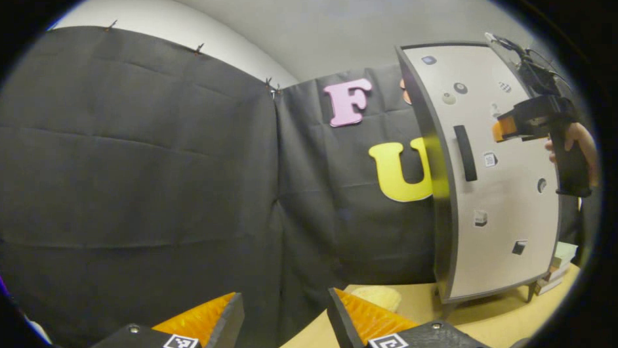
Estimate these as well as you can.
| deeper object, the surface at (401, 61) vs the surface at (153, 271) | surface at (401, 61) |
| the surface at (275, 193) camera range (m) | 1.228 |
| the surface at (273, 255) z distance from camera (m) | 1.070 |
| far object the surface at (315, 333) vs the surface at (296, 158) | surface at (296, 158) |
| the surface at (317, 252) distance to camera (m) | 1.072 |
